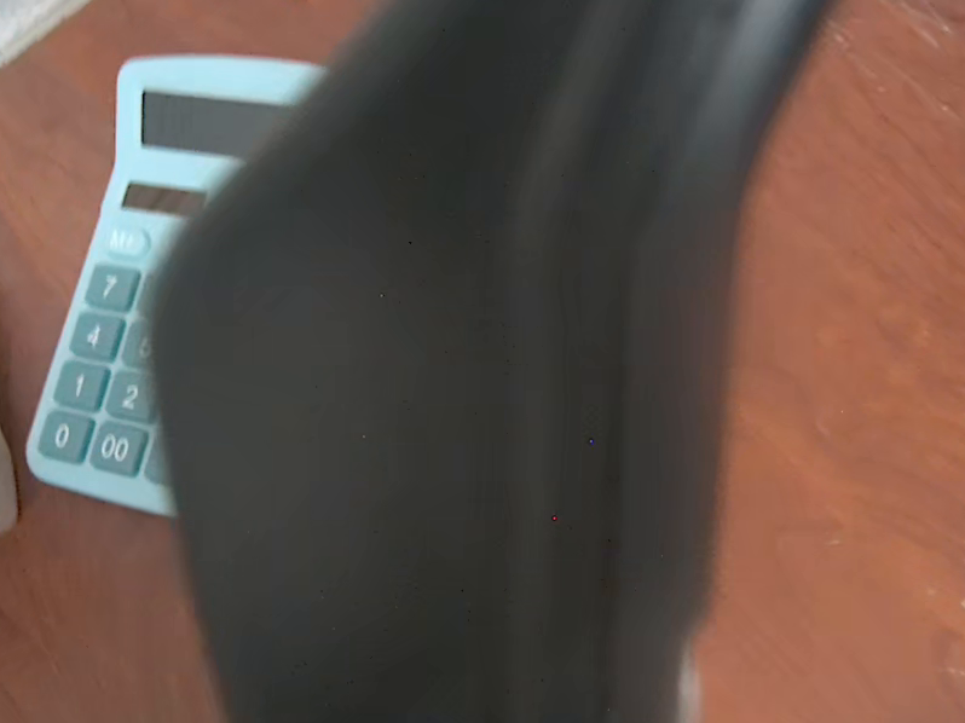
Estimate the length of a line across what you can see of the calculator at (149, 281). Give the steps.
Physical size ~ 15.0 cm
Endpoints: (79, 492), (225, 57)
Size in the image = sqrt((225 - 79)**2 + (492 - 57)**2) = 459 px
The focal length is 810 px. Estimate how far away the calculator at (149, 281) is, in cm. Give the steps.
Distance = focal length * physical size / size in the image = 810 * 15.0 / 459 = 26.5 cm
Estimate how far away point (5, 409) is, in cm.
30.3
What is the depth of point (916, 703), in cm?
22.0
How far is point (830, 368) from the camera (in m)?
0.26
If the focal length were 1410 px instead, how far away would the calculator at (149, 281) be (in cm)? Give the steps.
Distance = focal length * physical size / size in the image = 1410 * 15.0 / 459 = 46.1 cm
